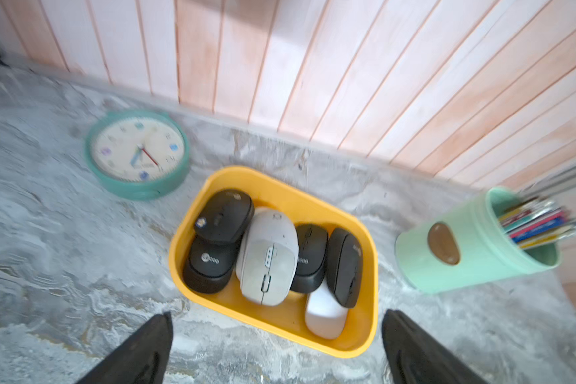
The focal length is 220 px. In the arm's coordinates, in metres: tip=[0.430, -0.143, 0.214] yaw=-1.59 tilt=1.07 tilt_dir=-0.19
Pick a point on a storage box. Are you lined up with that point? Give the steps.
Storage box: pixel (275, 191)
Spot straight below the gripper: (225, 337)
Offset right in the image ≈ 0.043 m
Offset up in the image ≈ 0.160 m
Image right, in the arm's axes = (cos(yaw), sin(yaw)) = (cos(-1.59), sin(-1.59)) = (-0.019, -1.000)
Image up, in the arm's axes = (-sin(yaw), cos(yaw)) = (1.000, -0.019)
Move = offset right × image right + offset up × image up = 0.043 × (-0.019, -1.000) + 0.160 × (1.000, -0.019) = (0.159, -0.046) m
New position = tip + move = (0.430, -0.143) + (0.159, -0.046) = (0.589, -0.189) m
Distance to move = √(0.159² + (-0.046)²) = 0.166 m
Lined up (within 0.02 m)? 0.166 ≥ 0.02, so no
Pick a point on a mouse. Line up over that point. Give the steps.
Mouse: pixel (267, 259)
Spot straight below the gripper: (225, 337)
Offset right in the image ≈ 0.031 m
Offset up in the image ≈ 0.068 m
Image right, in the arm's axes = (cos(yaw), sin(yaw)) = (cos(-1.59), sin(-1.59)) = (-0.019, -1.000)
Image up, in the arm's axes = (-sin(yaw), cos(yaw)) = (1.000, -0.019)
Move = offset right × image right + offset up × image up = 0.031 × (-0.019, -1.000) + 0.068 × (1.000, -0.019) = (0.067, -0.032) m
New position = tip + move = (0.430, -0.143) + (0.067, -0.032) = (0.497, -0.175) m
Distance to move = √(0.067² + (-0.032)²) = 0.074 m
Already lined up (within 0.02 m)? 0.074 ≥ 0.02, so no
